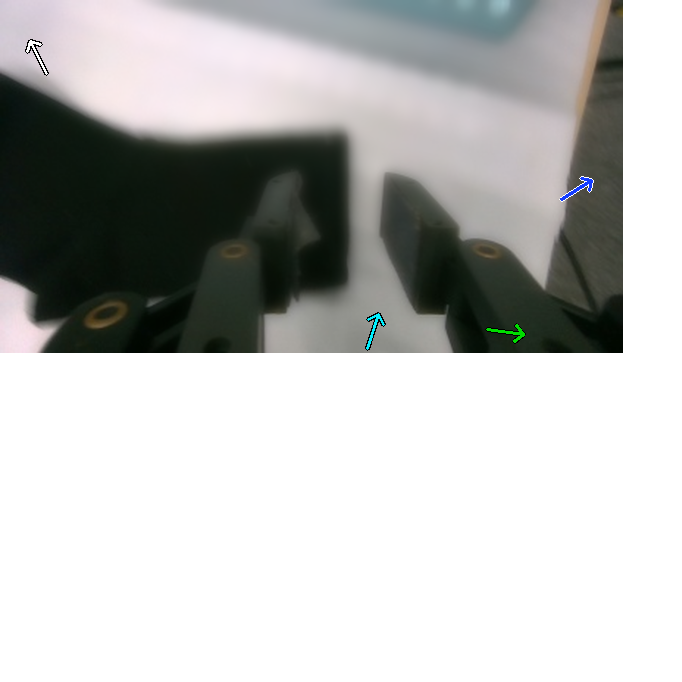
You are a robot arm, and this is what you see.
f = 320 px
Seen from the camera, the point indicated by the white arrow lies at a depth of 19 centimetres.
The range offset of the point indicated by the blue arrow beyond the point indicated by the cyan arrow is 66 centimetres.
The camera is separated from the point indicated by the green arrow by 5 centimetres.
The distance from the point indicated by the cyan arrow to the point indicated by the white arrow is 25 centimetres.
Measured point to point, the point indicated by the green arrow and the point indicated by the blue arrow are 99 centimetres apart.
